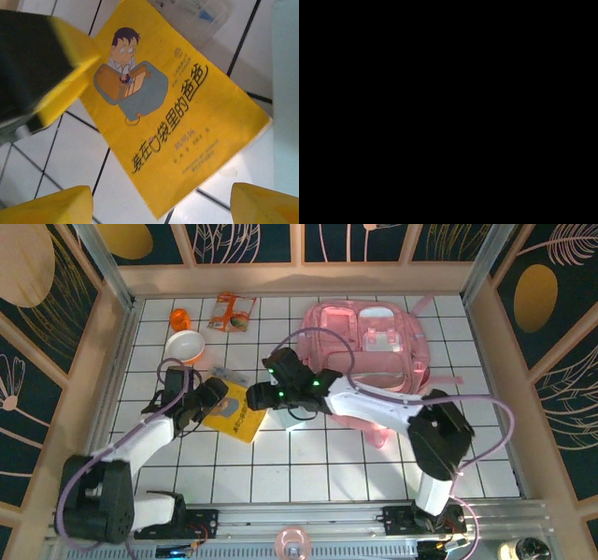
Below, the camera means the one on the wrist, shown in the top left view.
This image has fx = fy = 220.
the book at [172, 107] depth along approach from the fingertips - 12.2 cm
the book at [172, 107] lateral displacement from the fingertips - Right: 1.4 cm
